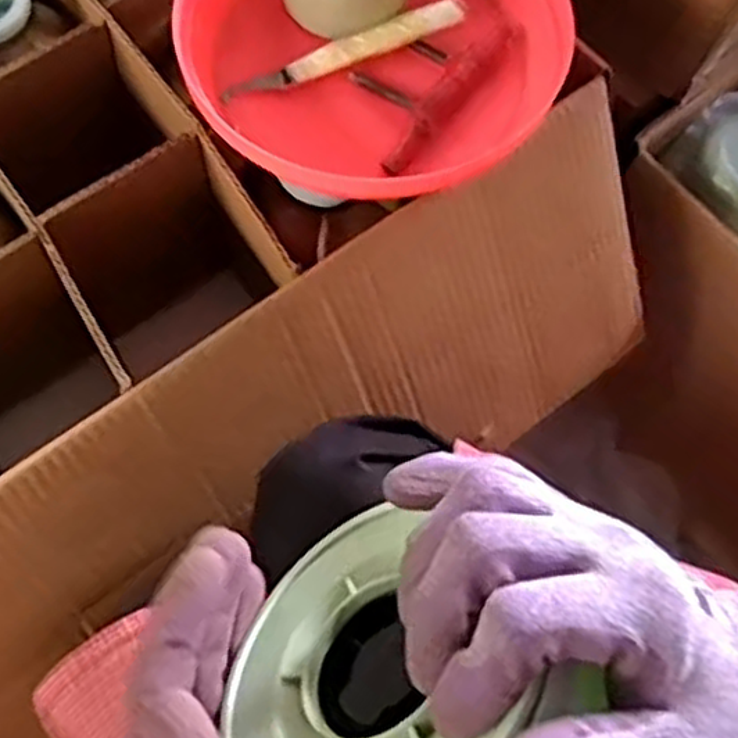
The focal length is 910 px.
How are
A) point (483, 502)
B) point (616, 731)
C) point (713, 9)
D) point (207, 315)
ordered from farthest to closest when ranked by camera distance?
point (207, 315) → point (713, 9) → point (483, 502) → point (616, 731)

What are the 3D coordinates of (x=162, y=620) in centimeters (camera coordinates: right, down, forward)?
(-7.0, 8.3, 31.4)

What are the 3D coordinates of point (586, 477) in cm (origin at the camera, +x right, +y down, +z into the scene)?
(19.0, 9.3, 84.1)

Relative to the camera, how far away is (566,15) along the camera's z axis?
0.521m

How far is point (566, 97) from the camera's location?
1.784 ft

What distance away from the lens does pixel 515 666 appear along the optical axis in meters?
0.270

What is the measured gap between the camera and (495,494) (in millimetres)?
310

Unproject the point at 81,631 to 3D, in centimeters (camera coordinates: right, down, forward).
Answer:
(-16.1, 14.4, 51.7)

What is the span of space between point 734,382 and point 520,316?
227mm

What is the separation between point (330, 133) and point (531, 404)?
24.6cm

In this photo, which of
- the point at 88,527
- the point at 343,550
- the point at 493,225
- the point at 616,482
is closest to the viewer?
the point at 343,550

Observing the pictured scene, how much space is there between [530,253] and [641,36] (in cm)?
23.1

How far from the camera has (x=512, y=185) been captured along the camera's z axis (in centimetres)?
55.3

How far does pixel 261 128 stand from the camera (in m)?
0.519

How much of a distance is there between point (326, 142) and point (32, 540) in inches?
10.73

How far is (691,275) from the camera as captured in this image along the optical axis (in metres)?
0.720

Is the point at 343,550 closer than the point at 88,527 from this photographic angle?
Yes

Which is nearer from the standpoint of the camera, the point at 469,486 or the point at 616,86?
the point at 469,486

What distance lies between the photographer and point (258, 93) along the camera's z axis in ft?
1.731

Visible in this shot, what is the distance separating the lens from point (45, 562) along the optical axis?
478 mm

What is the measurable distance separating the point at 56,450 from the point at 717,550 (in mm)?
571

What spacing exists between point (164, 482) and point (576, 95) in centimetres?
33.3

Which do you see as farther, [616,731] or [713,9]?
[713,9]
